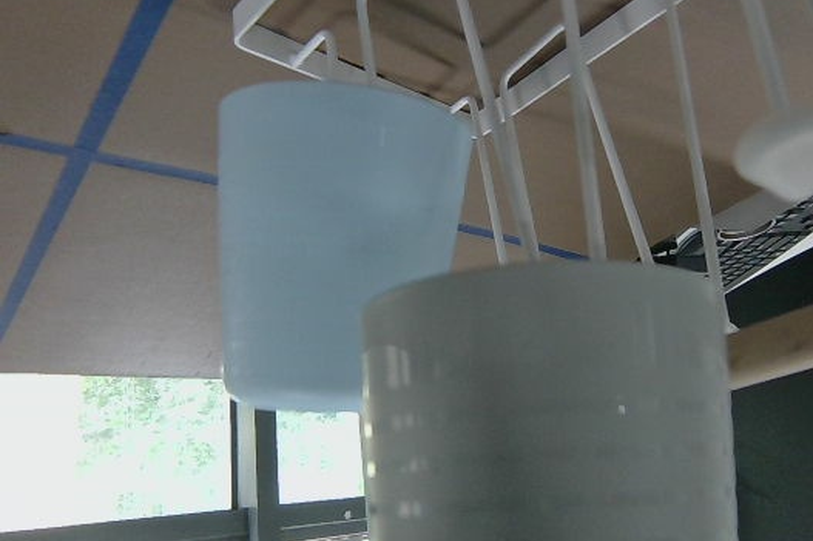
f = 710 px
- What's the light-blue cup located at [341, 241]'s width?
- 6.4 centimeters
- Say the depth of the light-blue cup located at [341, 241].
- 18.1 centimeters
